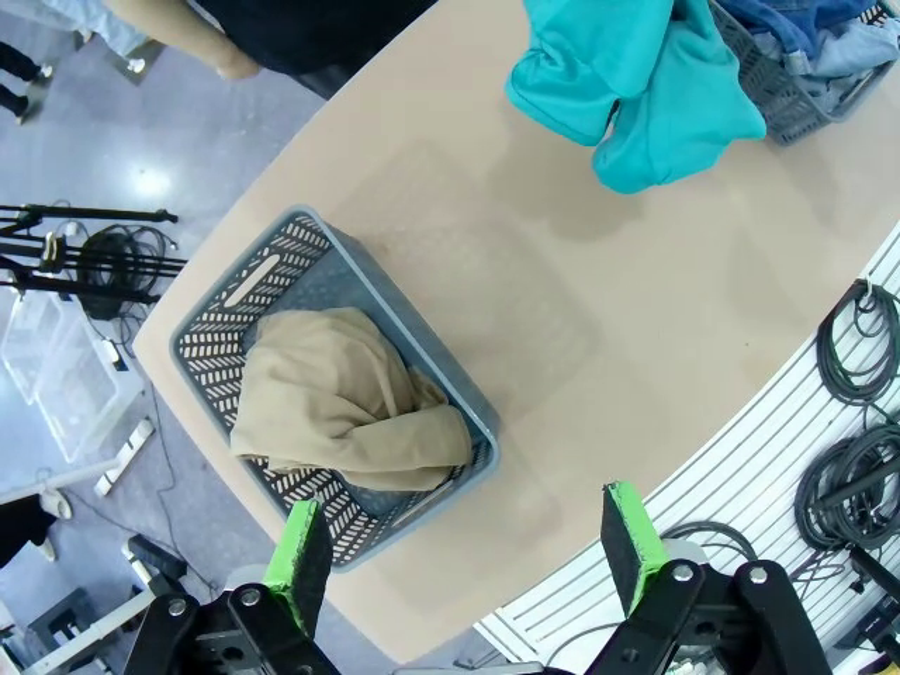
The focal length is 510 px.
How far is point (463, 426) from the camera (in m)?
0.47
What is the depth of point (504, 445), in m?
0.55
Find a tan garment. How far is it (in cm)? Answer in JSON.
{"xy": [332, 400], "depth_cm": 43.6}
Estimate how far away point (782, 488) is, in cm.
62.1
